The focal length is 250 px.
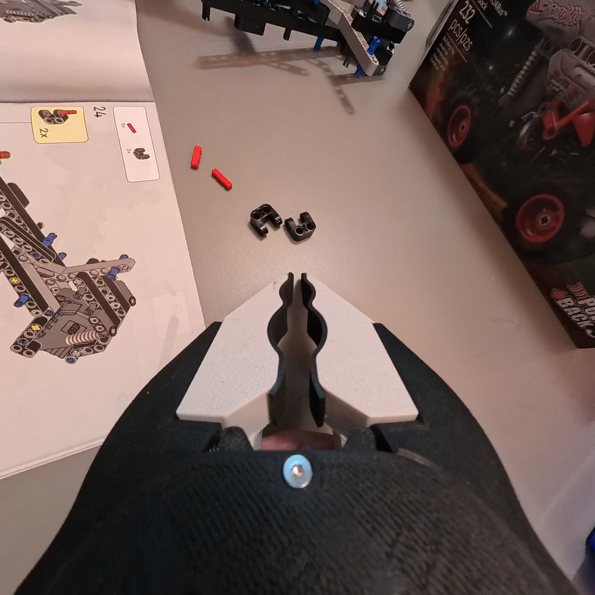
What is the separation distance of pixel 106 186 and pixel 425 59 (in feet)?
0.87

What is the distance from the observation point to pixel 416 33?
0.26 meters

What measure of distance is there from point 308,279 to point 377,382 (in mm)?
65

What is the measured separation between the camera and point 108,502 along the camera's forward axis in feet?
0.16

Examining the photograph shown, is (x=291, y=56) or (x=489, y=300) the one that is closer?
(x=489, y=300)

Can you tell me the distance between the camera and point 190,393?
6.9 cm

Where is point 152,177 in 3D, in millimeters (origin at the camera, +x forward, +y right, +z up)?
(151, -88, 73)

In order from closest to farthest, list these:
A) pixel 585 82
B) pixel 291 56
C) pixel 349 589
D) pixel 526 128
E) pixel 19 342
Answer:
pixel 349 589, pixel 19 342, pixel 585 82, pixel 526 128, pixel 291 56

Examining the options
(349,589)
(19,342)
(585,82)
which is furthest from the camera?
(585,82)

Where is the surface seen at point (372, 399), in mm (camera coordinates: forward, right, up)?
(68, 20, -28)

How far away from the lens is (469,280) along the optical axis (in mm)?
185

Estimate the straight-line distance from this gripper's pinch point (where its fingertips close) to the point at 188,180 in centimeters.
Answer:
9.2

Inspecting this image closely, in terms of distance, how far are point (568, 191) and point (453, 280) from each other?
8.6 cm

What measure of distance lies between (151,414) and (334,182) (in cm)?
17.7

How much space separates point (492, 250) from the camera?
0.20m

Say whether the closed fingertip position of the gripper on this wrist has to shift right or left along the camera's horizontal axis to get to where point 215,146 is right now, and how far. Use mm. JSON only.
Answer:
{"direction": "left", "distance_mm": 56}

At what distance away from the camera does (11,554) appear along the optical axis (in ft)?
0.32

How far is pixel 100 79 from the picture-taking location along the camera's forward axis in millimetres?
152

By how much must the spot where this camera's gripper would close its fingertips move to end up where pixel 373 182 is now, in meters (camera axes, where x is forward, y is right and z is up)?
(0.039, 0.058, 0.074)

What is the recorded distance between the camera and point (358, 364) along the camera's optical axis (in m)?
0.08

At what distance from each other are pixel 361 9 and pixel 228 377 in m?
0.26

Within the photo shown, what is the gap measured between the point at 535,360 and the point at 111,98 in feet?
1.10

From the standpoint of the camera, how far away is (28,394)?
112 millimetres

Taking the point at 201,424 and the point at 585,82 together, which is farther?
the point at 585,82

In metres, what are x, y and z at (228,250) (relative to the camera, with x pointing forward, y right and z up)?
(0.152, -0.042, 0.029)

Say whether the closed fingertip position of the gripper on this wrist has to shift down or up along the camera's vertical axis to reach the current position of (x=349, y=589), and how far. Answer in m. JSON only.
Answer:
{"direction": "down", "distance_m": 0.058}

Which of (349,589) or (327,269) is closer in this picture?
(349,589)
